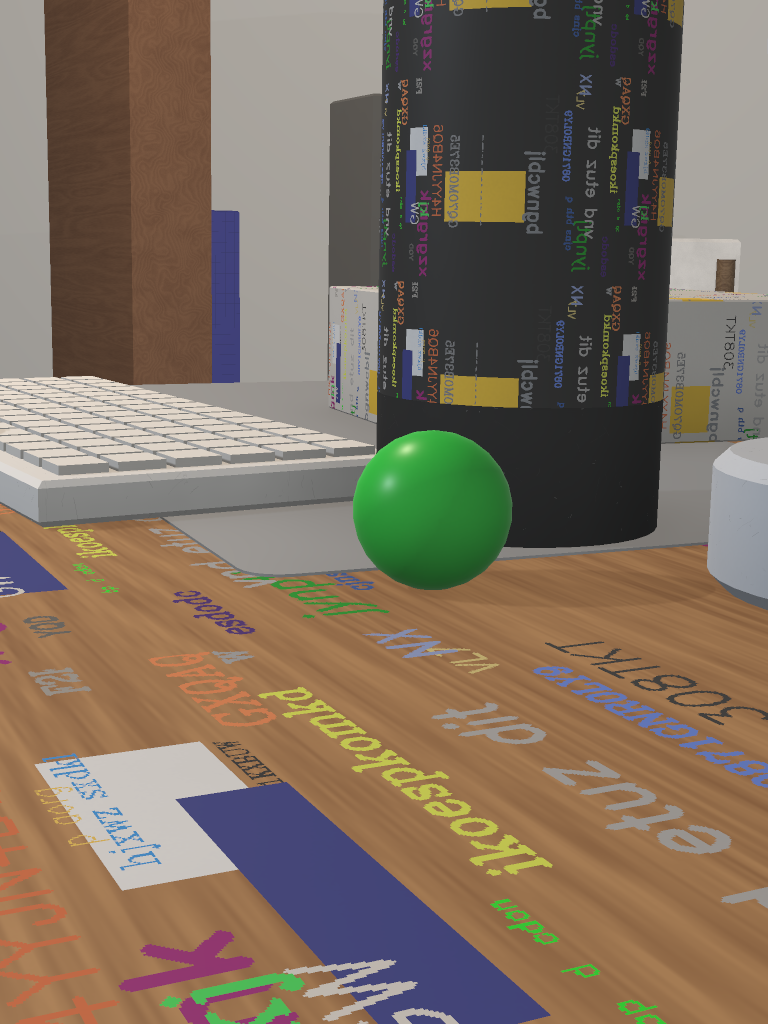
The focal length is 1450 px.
**Question:** What distance is there between the ball located at (432, 510) and the keyboard located at (156, 455)?
**Answer:** Estimated: 14.8 cm.

**Question:** What distance is there between the spot at pixel (678, 228) and the spot at pixel (387, 430)?
**Answer:** Estimated: 352.5 cm.

**Question:** What distance is there between the spot at pixel (570, 382) and the spot at pixel (417, 421)?
**Answer:** Estimated: 4.6 cm.

**Question:** What distance is there between the spot at pixel (416, 617) and the spot at pixel (629, 677)?
**Answer:** Estimated: 6.2 cm.

**Question:** How far away from the viewer does the spot at pixel (416, 617) sit?
**Answer:** The camera is 33.7 cm from the spot at pixel (416, 617).

**Question:** is the ball located at (432, 510) nearer to camera compared to the keyboard located at (156, 455)
**Answer:** Yes.

